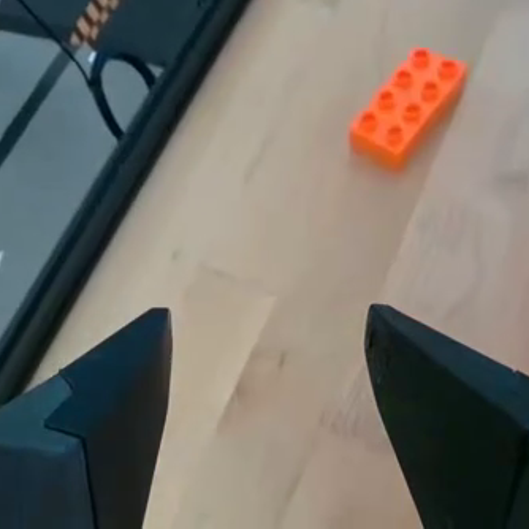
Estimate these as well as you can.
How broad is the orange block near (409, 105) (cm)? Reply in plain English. To grasp the orange block near (409, 105), the gripper must open about 3.4 cm.
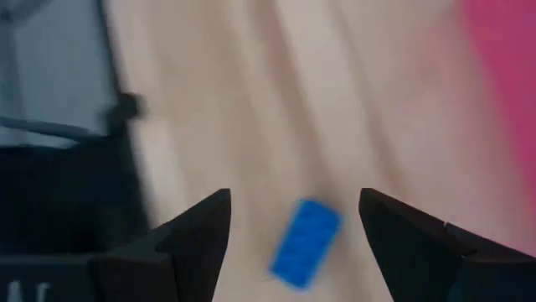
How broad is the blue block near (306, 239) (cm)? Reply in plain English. To grasp the blue block near (306, 239), the gripper must open about 3.4 cm.
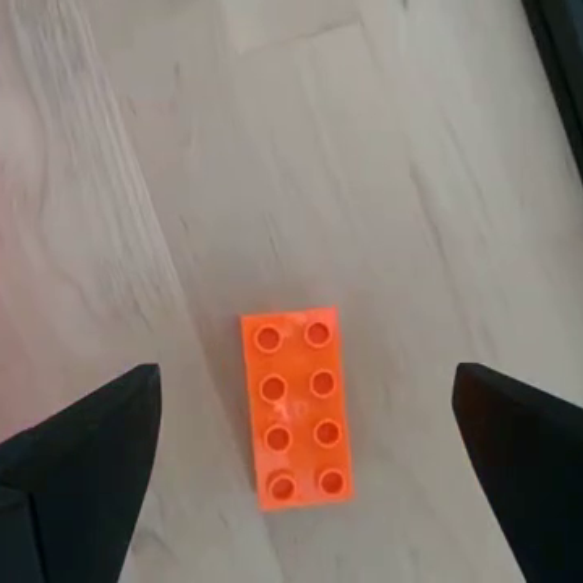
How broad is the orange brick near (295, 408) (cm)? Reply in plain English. To grasp the orange brick near (295, 408), the gripper must open about 2.9 cm.
